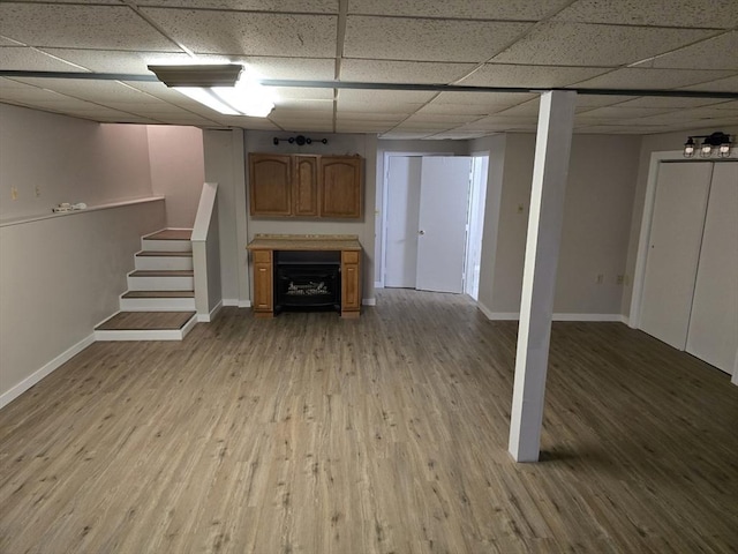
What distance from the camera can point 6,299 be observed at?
3564 mm

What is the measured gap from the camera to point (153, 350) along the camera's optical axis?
15.7ft

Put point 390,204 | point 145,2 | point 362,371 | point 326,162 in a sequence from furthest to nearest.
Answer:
point 390,204
point 326,162
point 362,371
point 145,2

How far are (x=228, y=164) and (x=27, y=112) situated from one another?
2291mm

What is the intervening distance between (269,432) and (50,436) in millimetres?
1477

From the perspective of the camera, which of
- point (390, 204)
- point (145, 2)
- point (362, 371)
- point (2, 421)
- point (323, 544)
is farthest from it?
point (390, 204)

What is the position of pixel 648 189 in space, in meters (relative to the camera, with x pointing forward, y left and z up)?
(5.46, -3.27, 1.02)

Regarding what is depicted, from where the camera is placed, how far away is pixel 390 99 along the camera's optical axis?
3131mm

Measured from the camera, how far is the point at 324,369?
4.42m

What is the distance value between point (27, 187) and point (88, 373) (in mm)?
1700

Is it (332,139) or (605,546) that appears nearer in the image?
(605,546)

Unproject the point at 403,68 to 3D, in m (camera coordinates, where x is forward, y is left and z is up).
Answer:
(2.19, -0.16, 0.98)

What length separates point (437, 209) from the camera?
7.22 m

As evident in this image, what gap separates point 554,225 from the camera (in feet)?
8.91

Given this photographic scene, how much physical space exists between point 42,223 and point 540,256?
402 cm

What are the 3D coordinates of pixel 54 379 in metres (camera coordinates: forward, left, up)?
(4.05, 2.73, -0.89)

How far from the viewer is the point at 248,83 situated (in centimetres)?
258

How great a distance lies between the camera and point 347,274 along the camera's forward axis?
19.2 ft

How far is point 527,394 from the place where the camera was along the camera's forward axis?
2949 mm

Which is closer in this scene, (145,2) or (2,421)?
(145,2)

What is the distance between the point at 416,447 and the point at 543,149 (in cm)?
208

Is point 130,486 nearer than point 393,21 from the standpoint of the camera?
No

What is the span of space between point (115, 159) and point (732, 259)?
269 inches
